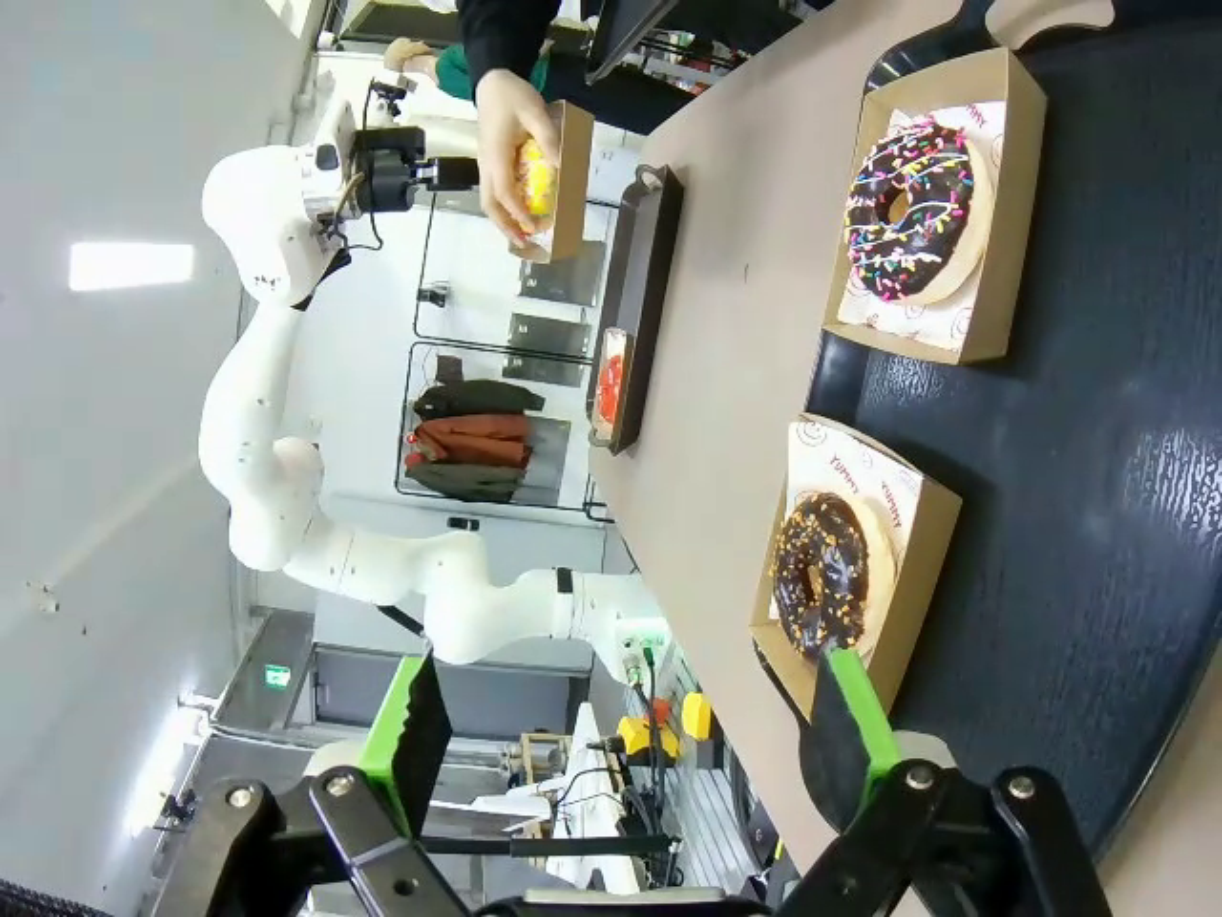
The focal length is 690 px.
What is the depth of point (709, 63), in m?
2.386
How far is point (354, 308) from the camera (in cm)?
372.9
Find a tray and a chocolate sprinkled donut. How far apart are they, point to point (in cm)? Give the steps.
Tray: pixel (1066, 644), depth ~ 21.8 cm
Chocolate sprinkled donut: pixel (821, 574), depth ~ 34.5 cm
Offset in the image plane ~ 6.5 cm
Depth offset = 34.5 - 21.8 = 12.7 cm
Total distance = sqrt(offset in the image plane**2 + depth offset**2) = sqrt(6.5**2 + 12.7**2) = 14.3 cm
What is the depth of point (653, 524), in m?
0.784
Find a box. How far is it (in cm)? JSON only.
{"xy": [990, 75], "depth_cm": 24.1}
